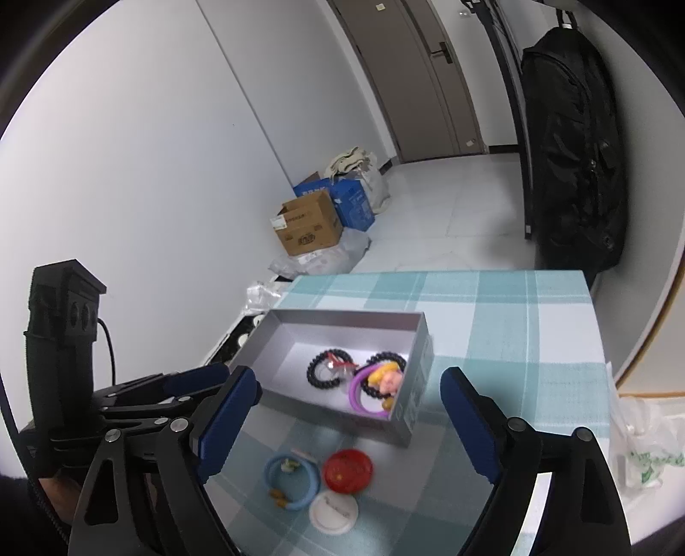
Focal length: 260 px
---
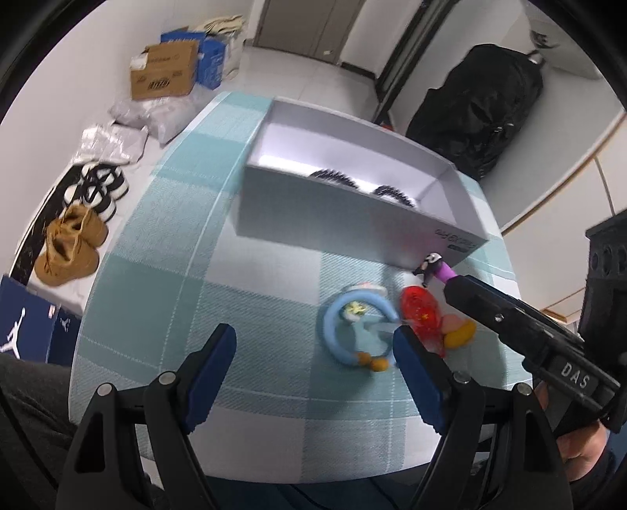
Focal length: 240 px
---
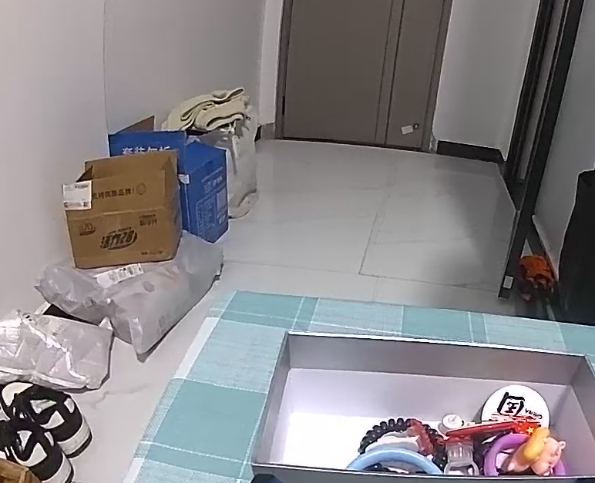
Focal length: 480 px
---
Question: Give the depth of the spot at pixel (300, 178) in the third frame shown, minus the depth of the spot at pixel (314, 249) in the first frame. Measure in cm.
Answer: 81.9 cm

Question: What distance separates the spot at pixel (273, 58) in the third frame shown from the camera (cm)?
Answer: 241.9 cm

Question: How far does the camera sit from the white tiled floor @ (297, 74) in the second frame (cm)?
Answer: 131.6 cm

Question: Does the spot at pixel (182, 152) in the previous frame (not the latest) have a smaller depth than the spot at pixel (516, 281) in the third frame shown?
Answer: yes

